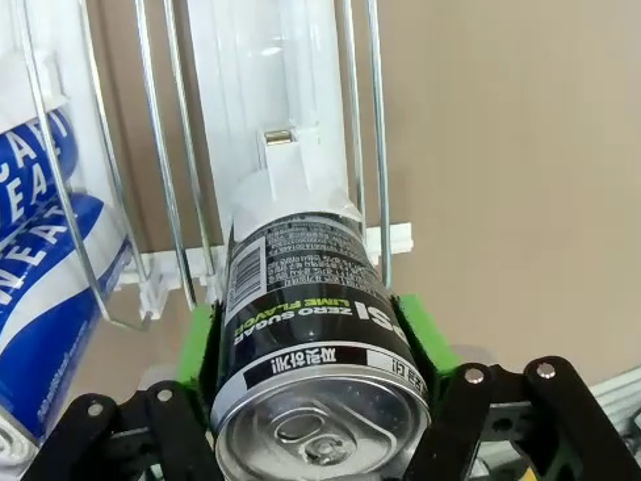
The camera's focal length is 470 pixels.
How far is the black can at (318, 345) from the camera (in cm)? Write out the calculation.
Real span ≈ 4.9 cm
Edges: (220, 345), (410, 345)
Apparent span = 410 − 220 = 190 px
Distance = focal length × real span ÷ apparent span = 470 × 4.9 ÷ 190 = 12.1 cm
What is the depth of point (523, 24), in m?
0.21
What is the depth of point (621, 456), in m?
0.07
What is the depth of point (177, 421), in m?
0.09
